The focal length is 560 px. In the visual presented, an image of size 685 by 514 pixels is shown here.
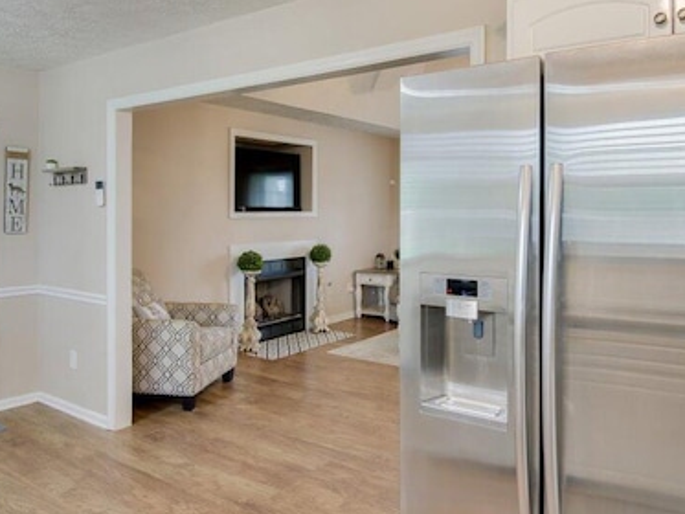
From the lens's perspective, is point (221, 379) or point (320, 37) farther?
point (221, 379)

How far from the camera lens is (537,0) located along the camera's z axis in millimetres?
1695

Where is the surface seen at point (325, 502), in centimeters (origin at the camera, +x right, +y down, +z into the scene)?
(-8, 123, 294)

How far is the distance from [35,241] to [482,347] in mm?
3905

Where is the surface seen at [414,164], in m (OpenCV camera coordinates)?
(0.21, -0.27, 1.60)

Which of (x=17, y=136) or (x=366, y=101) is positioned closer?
(x=17, y=136)

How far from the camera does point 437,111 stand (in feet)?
5.12

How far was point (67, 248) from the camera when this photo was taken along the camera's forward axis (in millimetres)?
4160

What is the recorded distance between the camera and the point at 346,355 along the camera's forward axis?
572cm

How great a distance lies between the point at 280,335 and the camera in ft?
21.4

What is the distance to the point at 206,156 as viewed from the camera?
218 inches

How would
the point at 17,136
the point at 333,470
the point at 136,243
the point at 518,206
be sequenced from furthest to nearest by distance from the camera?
the point at 136,243, the point at 17,136, the point at 333,470, the point at 518,206

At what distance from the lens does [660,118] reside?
3.98ft

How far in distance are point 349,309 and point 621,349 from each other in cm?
638

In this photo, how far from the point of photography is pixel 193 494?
3036 millimetres

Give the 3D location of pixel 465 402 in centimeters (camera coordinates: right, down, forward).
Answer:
(36, 41, 162)

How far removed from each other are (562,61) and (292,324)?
18.3 feet

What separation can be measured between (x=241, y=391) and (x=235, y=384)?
0.67ft

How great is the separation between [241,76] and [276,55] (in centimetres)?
26

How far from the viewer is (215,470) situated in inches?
130

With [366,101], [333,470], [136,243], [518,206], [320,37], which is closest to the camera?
[518,206]

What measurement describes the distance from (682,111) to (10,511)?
331 centimetres

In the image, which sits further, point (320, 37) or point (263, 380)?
point (263, 380)
